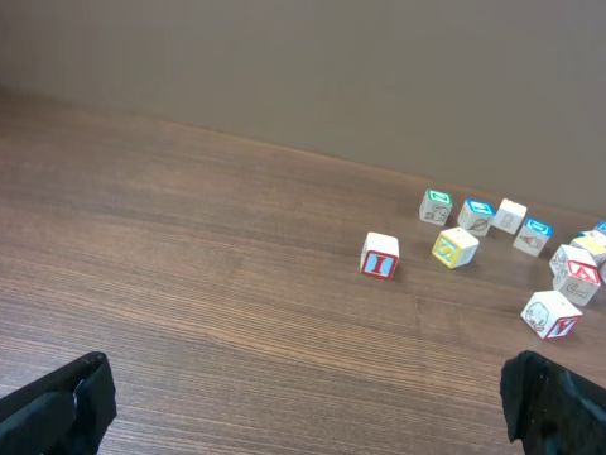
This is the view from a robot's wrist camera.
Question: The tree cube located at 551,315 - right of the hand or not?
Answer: Yes.

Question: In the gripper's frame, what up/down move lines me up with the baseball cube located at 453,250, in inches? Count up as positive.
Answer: -5

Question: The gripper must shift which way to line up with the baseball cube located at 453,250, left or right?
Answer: right

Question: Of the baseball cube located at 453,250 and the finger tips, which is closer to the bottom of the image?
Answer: The finger tips.

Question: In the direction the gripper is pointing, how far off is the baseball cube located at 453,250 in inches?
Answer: 12

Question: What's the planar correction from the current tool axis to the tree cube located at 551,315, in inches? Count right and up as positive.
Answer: 8, -6

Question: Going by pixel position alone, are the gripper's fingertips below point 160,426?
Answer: No.

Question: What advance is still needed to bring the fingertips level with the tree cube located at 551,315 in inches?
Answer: 8

